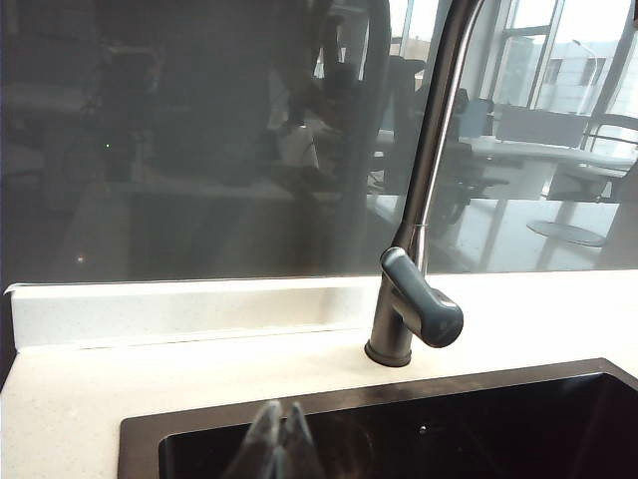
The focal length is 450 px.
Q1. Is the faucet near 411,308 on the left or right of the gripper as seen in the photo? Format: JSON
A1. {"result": "right"}

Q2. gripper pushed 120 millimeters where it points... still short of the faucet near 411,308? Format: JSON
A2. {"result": true}

